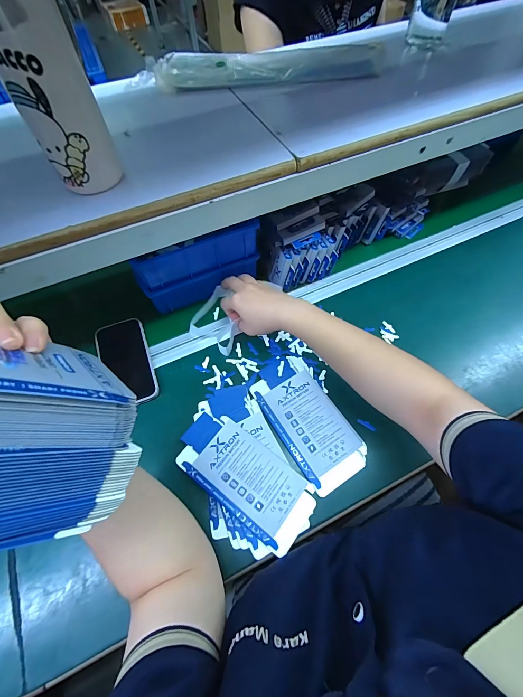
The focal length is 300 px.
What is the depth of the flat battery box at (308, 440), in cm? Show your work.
Opposite edges: (255, 386), (329, 494)
Physical size across the line of sight ≈ 18.7 cm
Size in the image = √((329 - 255)² + (494 - 386)²) = 131 px
Distance = focal length × physical size / size in the image = 300 × 18.7 / 131 = 42.8 cm
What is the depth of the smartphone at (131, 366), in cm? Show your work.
Opposite edges: (118, 322), (139, 404)
Physical size across the line of sight ≈ 13.2 cm
Size in the image = √((139 - 118)² + (404 - 322)²) = 85 px
Distance = focal length × physical size / size in the image = 300 × 13.2 / 85 = 46.6 cm
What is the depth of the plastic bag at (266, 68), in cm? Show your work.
Opposite edges: (150, 74), (381, 61)
Physical size across the line of sight ≈ 34.1 cm
Size in the image = √((381 - 150)² + (74 - 61)²) = 231 px
Distance = focal length × physical size / size in the image = 300 × 34.1 / 231 = 44.3 cm
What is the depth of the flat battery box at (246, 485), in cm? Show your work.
Opposite edges: (191, 426), (302, 530)
Physical size across the line of sight ≈ 19.9 cm
Size in the image = √((302 - 191)² + (530 - 426)²) = 152 px
Distance = focal length × physical size / size in the image = 300 × 19.9 / 152 = 39.3 cm
